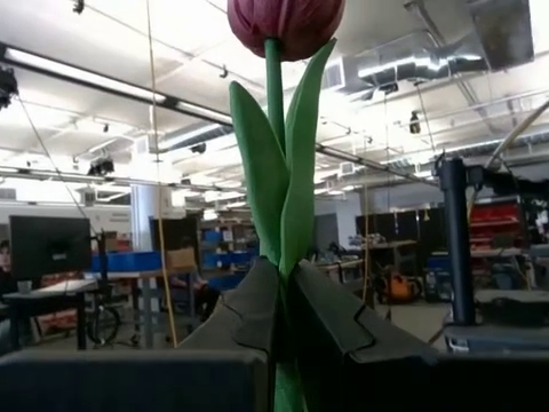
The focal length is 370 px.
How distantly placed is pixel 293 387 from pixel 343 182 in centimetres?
557.0

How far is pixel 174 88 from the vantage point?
4157 mm

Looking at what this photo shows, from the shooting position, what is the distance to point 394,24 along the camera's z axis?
3.499 metres

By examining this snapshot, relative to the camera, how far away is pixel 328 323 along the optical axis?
68mm

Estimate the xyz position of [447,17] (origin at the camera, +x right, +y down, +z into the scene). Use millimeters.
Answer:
(1553, -1695, 3434)

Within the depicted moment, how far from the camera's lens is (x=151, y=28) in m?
3.135

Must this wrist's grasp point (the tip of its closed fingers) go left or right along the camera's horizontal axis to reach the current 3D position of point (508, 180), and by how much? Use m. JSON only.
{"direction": "right", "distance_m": 0.592}

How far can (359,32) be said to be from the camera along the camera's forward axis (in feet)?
11.668

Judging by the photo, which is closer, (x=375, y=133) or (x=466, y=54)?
(x=466, y=54)

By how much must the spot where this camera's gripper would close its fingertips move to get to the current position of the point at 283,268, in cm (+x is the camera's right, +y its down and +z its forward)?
(-0.1, -0.4, -1.3)

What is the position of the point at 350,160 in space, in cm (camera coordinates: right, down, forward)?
(109.7, -65.9, 550.5)

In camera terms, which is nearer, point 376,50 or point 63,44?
point 63,44

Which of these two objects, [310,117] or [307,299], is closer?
[307,299]

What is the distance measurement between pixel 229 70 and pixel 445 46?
2129 mm

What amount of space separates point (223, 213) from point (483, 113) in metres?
4.016

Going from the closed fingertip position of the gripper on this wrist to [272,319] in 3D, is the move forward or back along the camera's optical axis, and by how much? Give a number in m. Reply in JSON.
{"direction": "back", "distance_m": 0.041}

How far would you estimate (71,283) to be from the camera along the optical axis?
8.449ft

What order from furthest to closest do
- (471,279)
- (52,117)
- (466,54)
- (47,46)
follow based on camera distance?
(52,117) → (466,54) → (47,46) → (471,279)

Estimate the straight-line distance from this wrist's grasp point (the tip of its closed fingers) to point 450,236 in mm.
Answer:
926

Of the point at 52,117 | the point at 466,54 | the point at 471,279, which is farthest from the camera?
the point at 52,117

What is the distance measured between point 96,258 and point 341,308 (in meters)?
3.066

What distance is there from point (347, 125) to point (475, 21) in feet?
8.044

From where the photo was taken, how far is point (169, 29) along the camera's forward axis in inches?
125.63

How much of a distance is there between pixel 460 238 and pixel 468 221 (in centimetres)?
4.9

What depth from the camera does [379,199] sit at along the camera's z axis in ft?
18.444

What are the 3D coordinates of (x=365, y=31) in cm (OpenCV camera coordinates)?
(84.9, -164.3, 355.1)

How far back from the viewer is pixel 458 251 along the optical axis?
0.912 m
